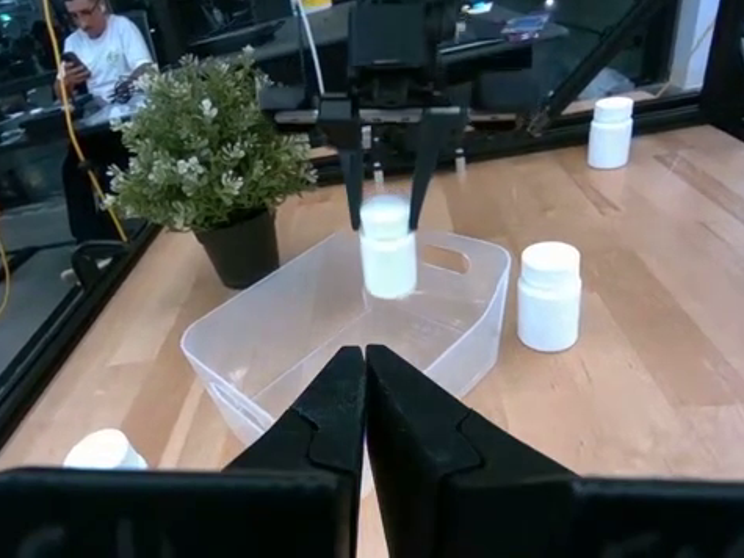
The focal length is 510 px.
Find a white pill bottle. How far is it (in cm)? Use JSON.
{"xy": [387, 256], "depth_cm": 36.4}
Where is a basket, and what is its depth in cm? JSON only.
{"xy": [304, 331], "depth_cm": 42.2}
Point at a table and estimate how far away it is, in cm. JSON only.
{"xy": [672, 221], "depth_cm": 45.7}
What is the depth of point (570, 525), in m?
0.034
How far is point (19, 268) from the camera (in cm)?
280.5
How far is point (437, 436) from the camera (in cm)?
6.6
